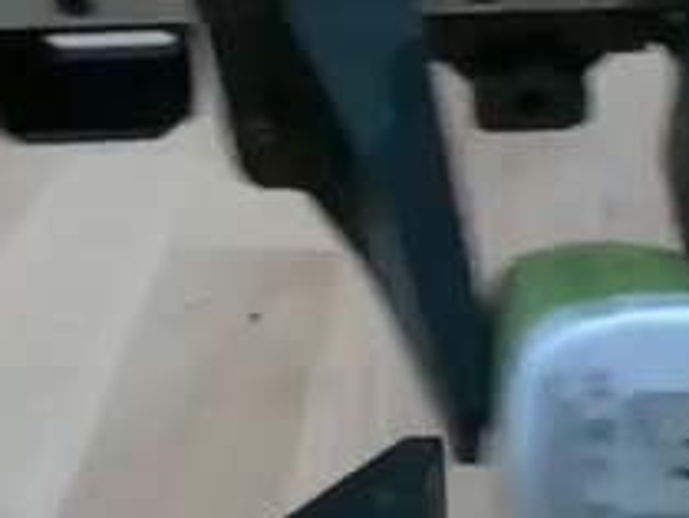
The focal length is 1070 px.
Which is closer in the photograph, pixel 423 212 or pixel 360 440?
pixel 423 212

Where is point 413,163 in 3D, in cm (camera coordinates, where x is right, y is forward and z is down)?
(0.8, 12.4, -1.1)

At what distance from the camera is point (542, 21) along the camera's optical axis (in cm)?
17.5

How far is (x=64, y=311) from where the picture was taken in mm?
294

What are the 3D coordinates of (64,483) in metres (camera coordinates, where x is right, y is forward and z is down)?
(-0.059, 0.246, 0.049)

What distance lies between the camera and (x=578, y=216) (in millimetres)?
319

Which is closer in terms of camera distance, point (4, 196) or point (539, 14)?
point (539, 14)

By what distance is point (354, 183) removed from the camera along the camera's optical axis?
0.130 meters

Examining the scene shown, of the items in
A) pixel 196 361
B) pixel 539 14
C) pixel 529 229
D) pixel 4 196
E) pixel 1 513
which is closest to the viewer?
pixel 539 14

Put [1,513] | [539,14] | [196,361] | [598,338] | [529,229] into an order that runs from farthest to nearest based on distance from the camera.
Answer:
[529,229]
[196,361]
[1,513]
[539,14]
[598,338]

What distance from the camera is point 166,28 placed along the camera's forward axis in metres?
0.183

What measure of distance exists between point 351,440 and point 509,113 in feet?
0.315

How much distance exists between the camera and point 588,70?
7.13 inches

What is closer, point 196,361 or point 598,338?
point 598,338

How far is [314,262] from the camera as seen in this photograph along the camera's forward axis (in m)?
0.306

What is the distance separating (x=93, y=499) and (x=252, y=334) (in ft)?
0.197

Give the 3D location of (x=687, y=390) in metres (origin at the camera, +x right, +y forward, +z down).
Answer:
(0.030, 0.089, 0.012)

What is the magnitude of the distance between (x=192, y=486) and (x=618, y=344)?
16.7 cm

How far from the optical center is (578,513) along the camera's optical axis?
9.3 cm

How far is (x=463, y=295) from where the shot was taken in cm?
11.6

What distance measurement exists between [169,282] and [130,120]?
119mm

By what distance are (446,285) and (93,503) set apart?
14.7 centimetres

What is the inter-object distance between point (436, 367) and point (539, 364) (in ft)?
0.082
